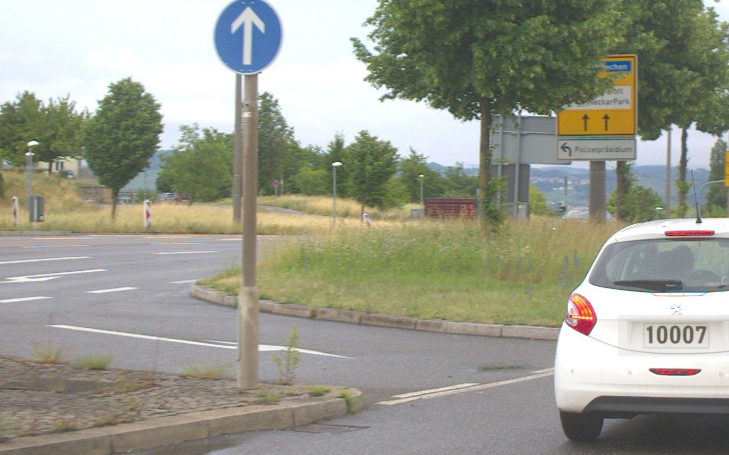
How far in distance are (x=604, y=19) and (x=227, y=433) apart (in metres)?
23.9

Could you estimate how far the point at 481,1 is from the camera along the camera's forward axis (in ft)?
111

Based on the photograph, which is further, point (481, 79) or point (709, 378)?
point (481, 79)

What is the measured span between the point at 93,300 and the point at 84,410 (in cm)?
1416

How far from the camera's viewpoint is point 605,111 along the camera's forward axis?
135 feet

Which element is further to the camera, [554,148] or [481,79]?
[554,148]

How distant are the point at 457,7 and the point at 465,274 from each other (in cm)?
602

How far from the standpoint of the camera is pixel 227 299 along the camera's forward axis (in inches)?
1072

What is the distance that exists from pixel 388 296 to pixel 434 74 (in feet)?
38.0

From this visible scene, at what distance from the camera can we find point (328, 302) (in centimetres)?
2521

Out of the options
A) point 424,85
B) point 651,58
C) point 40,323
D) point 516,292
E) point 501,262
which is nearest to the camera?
point 40,323

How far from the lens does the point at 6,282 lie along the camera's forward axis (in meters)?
29.7

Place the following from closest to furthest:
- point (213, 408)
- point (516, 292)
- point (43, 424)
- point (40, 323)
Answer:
1. point (43, 424)
2. point (213, 408)
3. point (40, 323)
4. point (516, 292)

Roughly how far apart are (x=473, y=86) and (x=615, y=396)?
81.4 feet

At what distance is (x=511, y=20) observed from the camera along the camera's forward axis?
112 ft

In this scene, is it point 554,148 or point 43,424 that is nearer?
point 43,424

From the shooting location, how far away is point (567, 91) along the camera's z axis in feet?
112

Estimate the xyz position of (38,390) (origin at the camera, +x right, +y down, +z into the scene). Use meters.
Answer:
(-2.38, 1.19, 13.51)

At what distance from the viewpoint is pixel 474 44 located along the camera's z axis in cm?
3499

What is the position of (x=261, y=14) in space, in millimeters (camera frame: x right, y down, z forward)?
(-786, -1610, 14013)

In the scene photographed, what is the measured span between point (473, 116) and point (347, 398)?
74.9 ft

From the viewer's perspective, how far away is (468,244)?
33.6 meters

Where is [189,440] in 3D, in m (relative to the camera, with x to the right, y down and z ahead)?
(-1.13, 1.36, 11.89)
